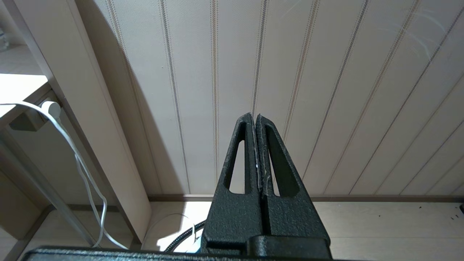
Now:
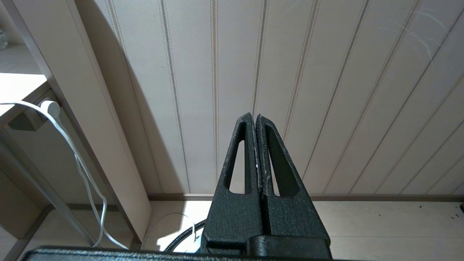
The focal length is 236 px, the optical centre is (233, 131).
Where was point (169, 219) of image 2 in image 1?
[169, 219]
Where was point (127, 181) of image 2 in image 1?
[127, 181]
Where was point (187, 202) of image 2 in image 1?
[187, 203]
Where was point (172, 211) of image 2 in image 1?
[172, 212]
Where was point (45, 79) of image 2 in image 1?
[46, 79]
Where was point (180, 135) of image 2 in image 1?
[180, 136]
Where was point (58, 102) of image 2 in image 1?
[59, 102]
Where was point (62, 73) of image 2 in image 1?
[63, 73]
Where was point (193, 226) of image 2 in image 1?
[193, 226]
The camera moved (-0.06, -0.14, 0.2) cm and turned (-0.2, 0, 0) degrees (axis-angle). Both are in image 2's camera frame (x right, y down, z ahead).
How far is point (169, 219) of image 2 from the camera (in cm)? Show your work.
In image 1: (169, 219)
Lens distortion: small
Without the rotation = (169, 219) rotated by (0.2, 0, 0) degrees = (169, 218)
Parallax in y = 218 − 219 = -1 px, too small to triangulate
Depth by eye ≈ 101.7 cm
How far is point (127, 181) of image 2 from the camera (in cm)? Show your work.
In image 1: (127, 181)
Lens distortion: small
Without the rotation = (127, 181) rotated by (0.2, 0, 0) degrees = (127, 180)
Parallax in y = 180 − 181 = -1 px, too small to triangulate
Depth by eye ≈ 79.5 cm
